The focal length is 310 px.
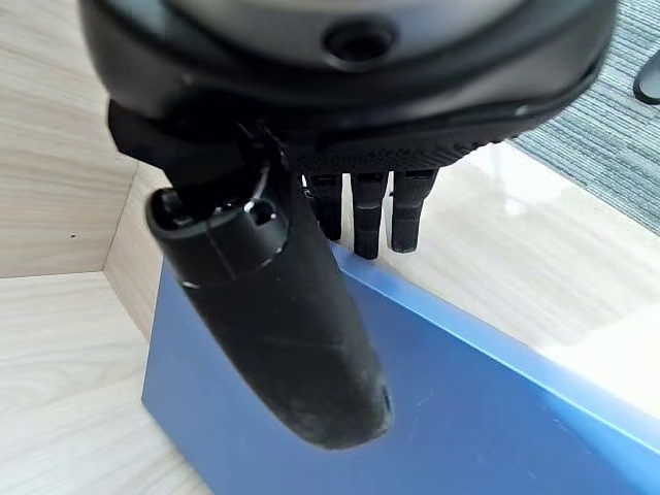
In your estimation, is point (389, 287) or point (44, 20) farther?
point (44, 20)

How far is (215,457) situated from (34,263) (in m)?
0.280

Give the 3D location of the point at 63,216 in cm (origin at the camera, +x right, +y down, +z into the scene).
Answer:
(-26.9, -4.1, 31.7)

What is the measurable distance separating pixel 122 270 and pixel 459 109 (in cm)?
40.7

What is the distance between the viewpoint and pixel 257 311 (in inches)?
2.49

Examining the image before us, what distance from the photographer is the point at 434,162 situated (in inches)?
2.69

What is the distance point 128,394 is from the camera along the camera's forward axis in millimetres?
287

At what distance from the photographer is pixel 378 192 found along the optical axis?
5.12 inches

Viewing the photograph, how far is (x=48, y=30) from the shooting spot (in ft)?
0.744

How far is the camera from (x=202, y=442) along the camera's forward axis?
236mm

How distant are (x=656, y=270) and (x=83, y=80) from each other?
15.88 inches

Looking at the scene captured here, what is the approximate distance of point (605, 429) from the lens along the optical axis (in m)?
0.105

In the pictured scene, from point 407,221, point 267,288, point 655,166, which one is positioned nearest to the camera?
point 267,288

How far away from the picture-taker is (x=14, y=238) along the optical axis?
0.981 ft

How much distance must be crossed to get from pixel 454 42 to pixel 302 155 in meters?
0.030

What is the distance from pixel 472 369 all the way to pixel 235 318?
101 mm

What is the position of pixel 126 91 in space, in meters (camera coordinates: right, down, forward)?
(-0.032, -0.026, 0.050)

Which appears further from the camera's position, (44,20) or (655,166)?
(655,166)

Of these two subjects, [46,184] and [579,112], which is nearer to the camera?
[46,184]

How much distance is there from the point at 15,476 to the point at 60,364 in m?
0.095

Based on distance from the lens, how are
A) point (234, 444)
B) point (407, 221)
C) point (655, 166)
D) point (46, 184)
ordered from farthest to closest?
point (655, 166) > point (46, 184) > point (234, 444) > point (407, 221)

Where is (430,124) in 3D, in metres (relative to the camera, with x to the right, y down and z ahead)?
(0.017, -0.023, 0.053)

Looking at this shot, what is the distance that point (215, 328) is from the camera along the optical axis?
0.068 meters
